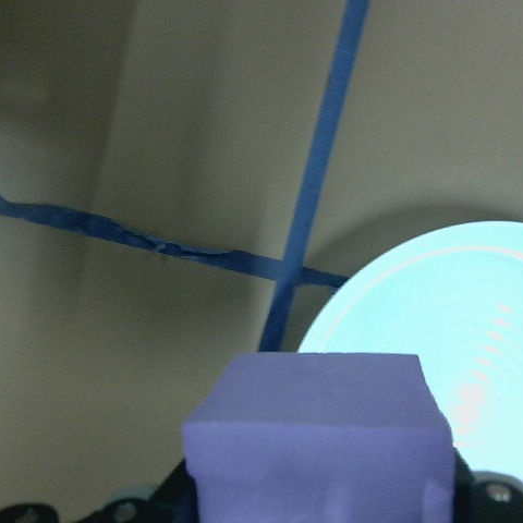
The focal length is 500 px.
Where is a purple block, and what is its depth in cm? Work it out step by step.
Position in the image: (319, 442)
Opposite edges: (183, 438), (451, 438)
Size in pixels = 451 − 183 = 268 px
Real size ≈ 6.2 cm
Depth = focal length × real size ÷ size in pixels = 500 × 6.2 ÷ 268 = 11.6 cm
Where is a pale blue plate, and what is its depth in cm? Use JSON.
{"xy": [484, 381], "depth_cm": 25.9}
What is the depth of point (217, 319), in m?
0.247
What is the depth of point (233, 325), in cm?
24.8
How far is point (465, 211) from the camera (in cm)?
24.9
